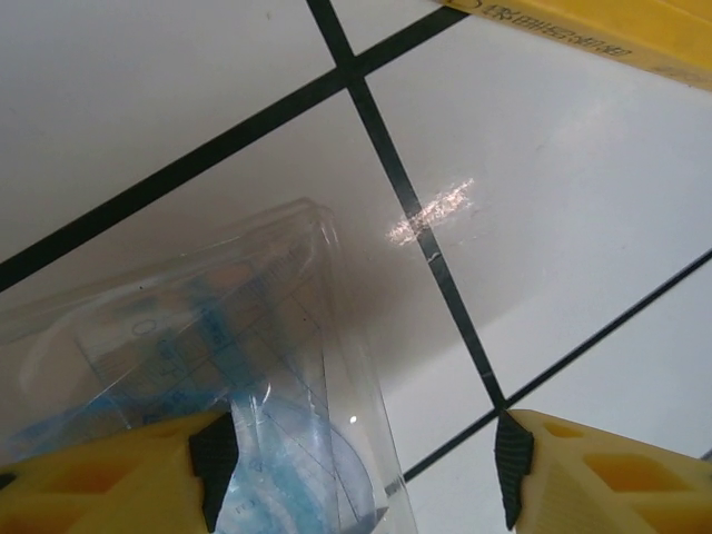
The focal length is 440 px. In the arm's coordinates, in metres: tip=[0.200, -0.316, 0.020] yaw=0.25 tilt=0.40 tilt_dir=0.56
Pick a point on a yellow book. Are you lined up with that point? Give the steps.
Yellow book: at (656, 36)
Where the gripper would land: (340, 396)
Error right in the picture ~ 0.066 m
Error up in the picture ~ 0.078 m
Picture right, in the arm's axes = (cos(yaw), sin(yaw)) = (cos(0.25), sin(0.25)) = (0.969, 0.247)
Picture up, in the arm's axes = (-sin(yaw), cos(yaw)) = (-0.247, 0.969)
Move = error right * picture right + error up * picture up = 0.066 * (0.969, 0.247) + 0.078 * (-0.247, 0.969) = (0.045, 0.092) m
Goal = tip + move = (0.200, -0.316) + (0.045, 0.092) = (0.245, -0.224) m
Distance to move = sqrt(0.045**2 + 0.092**2) = 0.102 m
Lined up (within 0.02 m)? 0.102 >= 0.02, so no
